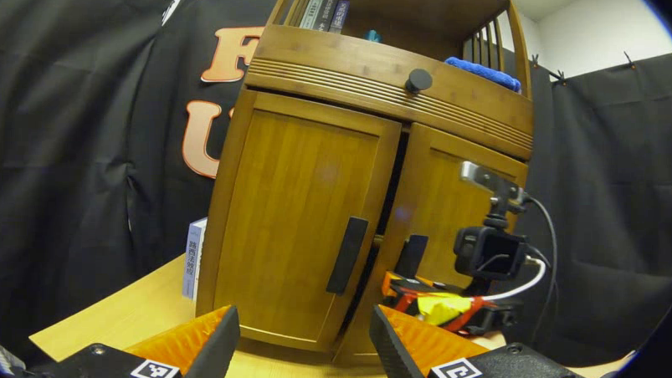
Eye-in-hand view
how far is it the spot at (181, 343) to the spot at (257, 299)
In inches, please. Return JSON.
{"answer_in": 15.0}
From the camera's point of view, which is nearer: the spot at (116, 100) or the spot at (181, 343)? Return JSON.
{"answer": "spot at (181, 343)"}
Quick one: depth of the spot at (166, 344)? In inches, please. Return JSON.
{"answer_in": 3.2}
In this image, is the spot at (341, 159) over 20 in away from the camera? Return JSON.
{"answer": false}
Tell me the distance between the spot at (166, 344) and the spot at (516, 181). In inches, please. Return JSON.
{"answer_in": 21.2}
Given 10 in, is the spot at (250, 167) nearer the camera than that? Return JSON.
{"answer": false}
